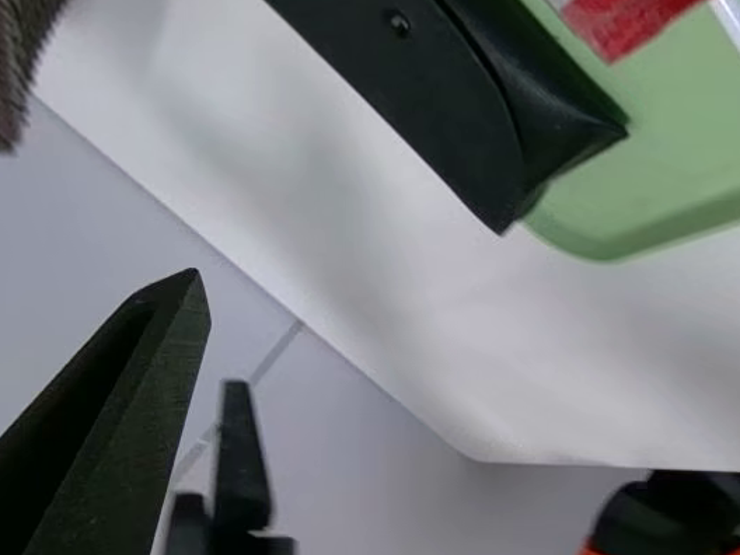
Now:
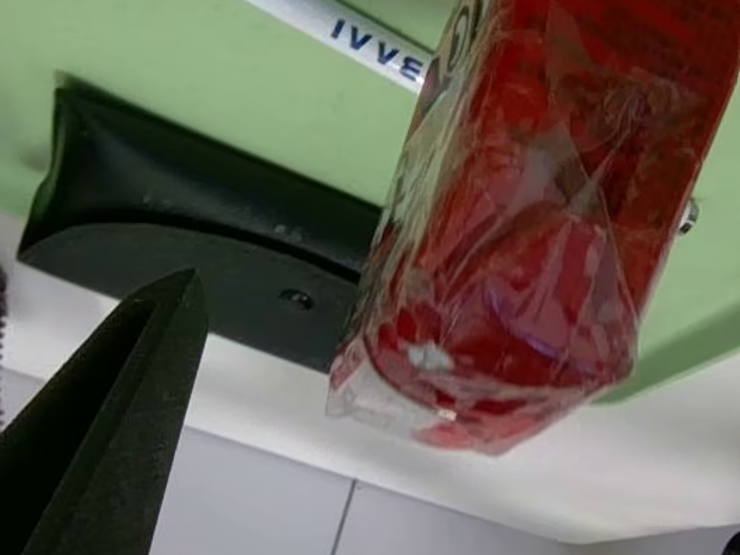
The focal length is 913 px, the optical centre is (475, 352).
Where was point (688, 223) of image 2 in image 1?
out of view
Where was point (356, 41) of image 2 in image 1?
out of view
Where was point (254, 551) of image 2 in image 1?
hidden
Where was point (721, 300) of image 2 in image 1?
out of view
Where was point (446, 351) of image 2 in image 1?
out of view
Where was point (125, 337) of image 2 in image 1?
on the gripper
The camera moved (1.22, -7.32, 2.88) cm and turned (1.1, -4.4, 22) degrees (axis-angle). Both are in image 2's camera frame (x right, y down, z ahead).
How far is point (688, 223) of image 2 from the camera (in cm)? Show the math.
Match in image 1: out of view, so can't triangulate
Estimated depth ≈ 23.2 cm
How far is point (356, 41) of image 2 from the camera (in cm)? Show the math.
Match in image 1: out of view, so can't triangulate
Estimated depth ≈ 19.2 cm
